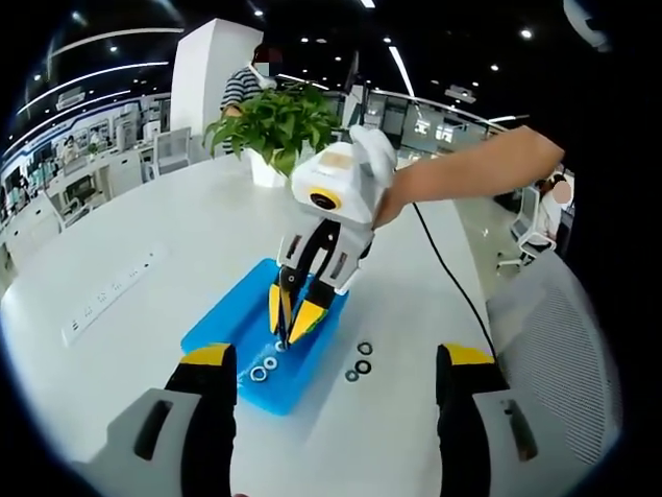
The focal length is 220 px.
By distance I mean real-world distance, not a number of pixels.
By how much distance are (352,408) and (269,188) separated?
624mm

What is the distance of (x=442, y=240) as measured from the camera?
501 millimetres

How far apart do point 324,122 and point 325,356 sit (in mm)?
555

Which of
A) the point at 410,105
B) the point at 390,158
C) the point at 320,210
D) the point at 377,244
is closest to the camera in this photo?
the point at 390,158

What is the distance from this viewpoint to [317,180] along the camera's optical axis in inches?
6.22

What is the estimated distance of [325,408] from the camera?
0.179 m

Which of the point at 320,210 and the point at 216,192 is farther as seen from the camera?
the point at 216,192

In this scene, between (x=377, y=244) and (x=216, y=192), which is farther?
(x=216, y=192)

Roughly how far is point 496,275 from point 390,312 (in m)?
2.055

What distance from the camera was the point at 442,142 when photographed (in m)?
4.774

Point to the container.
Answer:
(231, 325)

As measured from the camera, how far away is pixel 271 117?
0.471 meters

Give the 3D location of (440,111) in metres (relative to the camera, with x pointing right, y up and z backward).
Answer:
(2.839, 3.575, -4.390)

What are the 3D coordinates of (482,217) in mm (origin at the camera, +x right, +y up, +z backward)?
(2463, 501, -2951)

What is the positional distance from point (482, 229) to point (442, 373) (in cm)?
324.0

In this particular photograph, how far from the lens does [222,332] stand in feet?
0.718

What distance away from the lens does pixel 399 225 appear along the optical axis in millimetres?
541

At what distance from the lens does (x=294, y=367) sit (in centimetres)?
21.5
